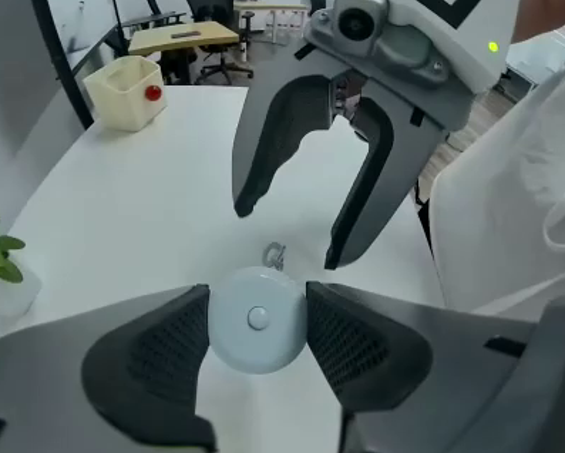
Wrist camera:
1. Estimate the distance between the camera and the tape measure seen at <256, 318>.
9.8 cm
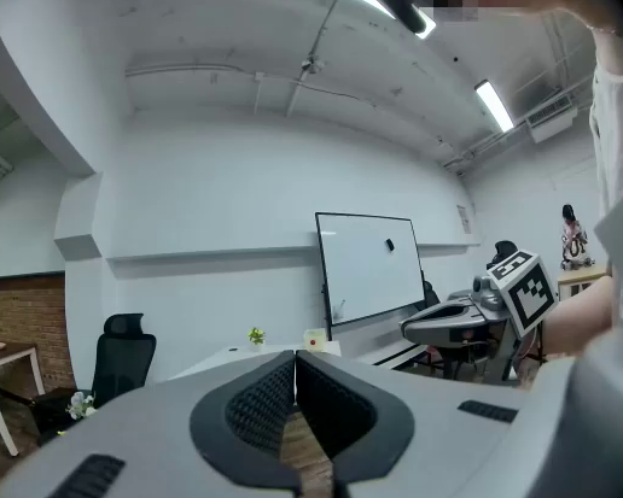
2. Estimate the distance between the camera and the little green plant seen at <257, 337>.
102.9 cm
